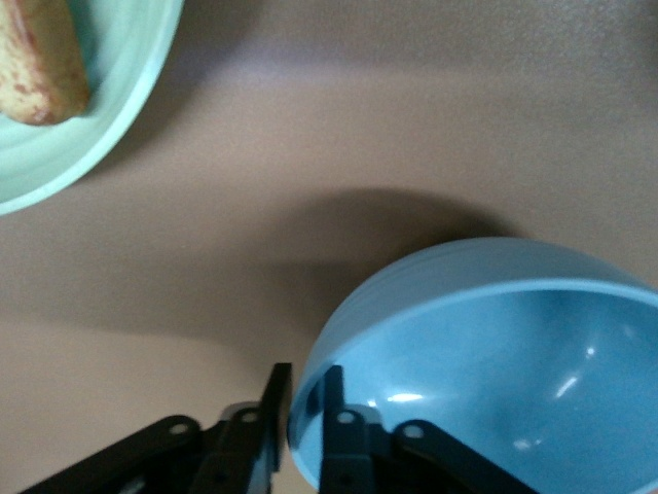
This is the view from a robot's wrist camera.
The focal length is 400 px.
Tell me how far it is between the surface at (142, 466) and the surface at (95, 273). I need it in centimetres. -> I'd say 9.4cm.
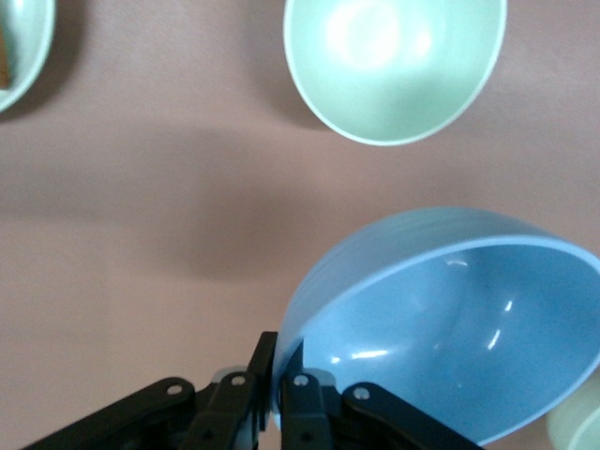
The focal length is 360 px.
Tell me how far it is between the surface at (531, 288) and the surface at (262, 145). I need it in centimetres. -> I'd say 21.1cm.
